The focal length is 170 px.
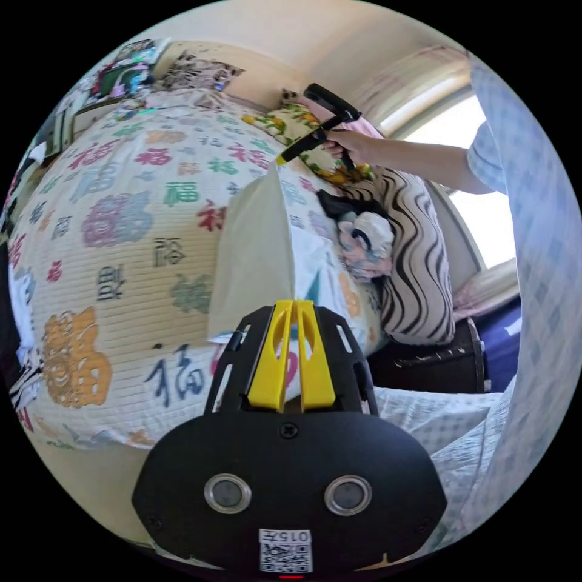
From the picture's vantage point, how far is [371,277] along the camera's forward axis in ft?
2.247

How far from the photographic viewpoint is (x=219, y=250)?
374mm

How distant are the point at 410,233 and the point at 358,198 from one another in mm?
544

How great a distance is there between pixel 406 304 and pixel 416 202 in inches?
23.07

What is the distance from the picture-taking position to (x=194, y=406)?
0.802 ft

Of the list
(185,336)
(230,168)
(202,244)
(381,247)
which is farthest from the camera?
(381,247)

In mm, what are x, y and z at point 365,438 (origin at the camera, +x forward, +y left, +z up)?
(41, -23, -46)

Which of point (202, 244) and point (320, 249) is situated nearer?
point (202, 244)

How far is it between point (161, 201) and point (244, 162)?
42.6 cm

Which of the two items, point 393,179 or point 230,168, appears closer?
point 230,168

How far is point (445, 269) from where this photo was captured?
0.601 m

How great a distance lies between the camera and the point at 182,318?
0.291 m

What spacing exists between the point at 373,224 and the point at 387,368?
2.151 ft

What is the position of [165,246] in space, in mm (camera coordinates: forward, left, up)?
(309, 291, 114)

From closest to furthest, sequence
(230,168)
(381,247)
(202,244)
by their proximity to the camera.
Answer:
(202,244)
(230,168)
(381,247)

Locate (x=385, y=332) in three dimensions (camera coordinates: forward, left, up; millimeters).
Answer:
(646, -385, -149)

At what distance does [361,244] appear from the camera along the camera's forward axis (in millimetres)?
690

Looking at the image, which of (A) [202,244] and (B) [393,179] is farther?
(B) [393,179]

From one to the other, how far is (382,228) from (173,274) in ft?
2.577

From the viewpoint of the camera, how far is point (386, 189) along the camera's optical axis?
0.808m

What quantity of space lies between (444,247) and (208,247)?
1.012 metres

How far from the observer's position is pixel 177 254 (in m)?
0.321

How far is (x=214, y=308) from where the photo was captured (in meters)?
0.305
